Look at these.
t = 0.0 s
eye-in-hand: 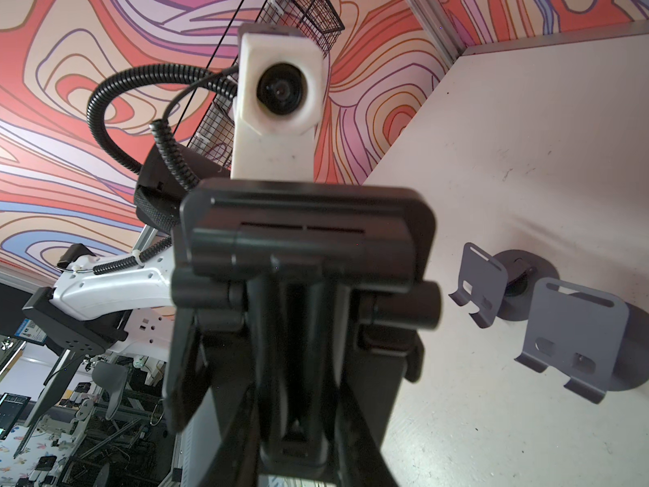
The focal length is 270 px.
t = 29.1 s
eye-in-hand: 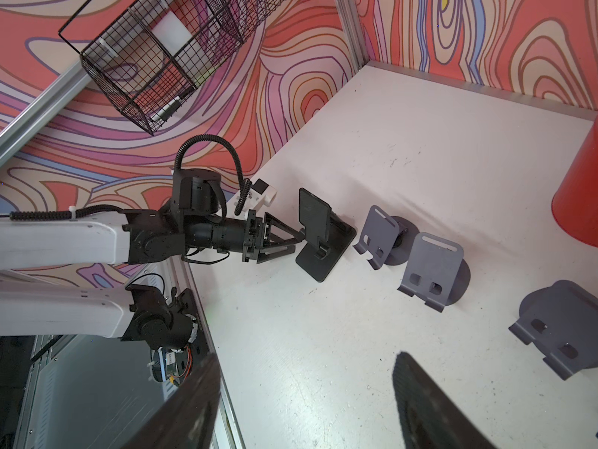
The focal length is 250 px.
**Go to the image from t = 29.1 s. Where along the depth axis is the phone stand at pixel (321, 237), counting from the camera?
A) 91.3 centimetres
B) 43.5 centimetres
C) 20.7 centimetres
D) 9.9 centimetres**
B)

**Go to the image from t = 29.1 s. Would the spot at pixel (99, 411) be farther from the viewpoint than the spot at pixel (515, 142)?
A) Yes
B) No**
A)

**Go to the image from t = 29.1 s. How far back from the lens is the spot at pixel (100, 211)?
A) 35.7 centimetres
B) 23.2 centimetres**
A)

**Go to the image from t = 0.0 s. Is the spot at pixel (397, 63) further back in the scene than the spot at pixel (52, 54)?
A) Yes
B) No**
A)

